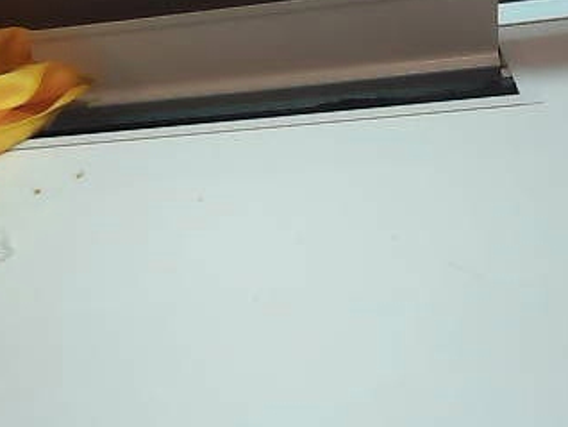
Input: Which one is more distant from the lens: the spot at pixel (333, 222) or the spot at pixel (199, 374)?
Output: The spot at pixel (333, 222)
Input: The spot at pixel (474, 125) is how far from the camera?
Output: ~519 mm
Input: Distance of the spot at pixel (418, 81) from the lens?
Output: ~594 mm
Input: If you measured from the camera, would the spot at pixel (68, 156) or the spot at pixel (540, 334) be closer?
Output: The spot at pixel (540, 334)
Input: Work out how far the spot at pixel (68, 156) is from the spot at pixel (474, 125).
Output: ~276 mm
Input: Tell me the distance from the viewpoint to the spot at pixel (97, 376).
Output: ~353 mm
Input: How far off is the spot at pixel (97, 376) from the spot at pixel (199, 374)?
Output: ~47 mm
